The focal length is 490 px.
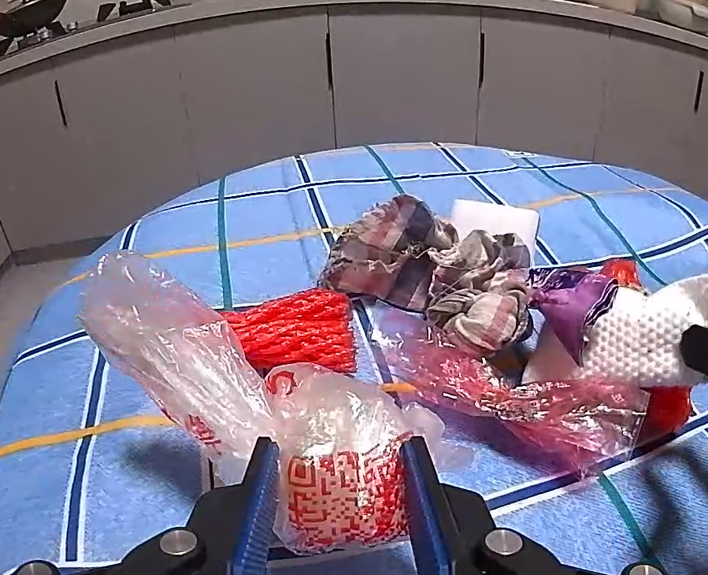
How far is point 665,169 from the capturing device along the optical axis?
1461 millimetres

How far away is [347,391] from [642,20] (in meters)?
1.610

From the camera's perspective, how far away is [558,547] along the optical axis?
0.166 metres

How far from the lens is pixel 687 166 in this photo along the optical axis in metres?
1.448

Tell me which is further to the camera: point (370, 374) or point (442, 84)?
point (442, 84)

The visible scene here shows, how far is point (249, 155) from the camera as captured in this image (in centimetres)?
140.1

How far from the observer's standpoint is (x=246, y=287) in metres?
0.309

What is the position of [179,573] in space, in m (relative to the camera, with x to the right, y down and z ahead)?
(-0.029, 0.046, 0.066)

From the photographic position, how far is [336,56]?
4.079ft

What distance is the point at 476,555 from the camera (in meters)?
0.073

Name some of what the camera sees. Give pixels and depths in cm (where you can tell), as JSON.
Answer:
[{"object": "red foam net", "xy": [290, 327]}, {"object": "pink plastic wrapper", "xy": [511, 398], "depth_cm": 20.5}, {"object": "purple wrapper", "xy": [574, 303], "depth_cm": 19.8}]

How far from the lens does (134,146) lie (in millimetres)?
1345

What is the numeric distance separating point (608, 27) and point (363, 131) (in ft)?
2.770

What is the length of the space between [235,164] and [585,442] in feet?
4.540

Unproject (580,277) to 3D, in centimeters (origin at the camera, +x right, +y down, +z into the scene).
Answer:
(10.4, -0.6, 20.7)

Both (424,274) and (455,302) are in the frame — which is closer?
(455,302)

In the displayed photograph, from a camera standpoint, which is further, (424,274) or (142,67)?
(142,67)

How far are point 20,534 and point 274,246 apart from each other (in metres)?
0.252
